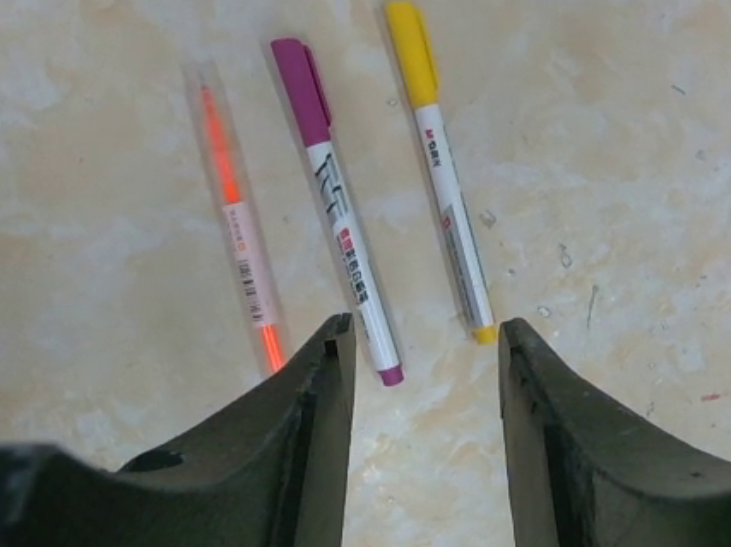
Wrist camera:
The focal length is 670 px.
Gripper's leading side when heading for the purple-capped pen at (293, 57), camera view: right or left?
Left
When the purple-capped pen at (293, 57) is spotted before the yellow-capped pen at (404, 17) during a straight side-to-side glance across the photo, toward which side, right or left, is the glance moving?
Right
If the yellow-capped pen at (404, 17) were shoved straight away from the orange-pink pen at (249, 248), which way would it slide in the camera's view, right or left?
Right
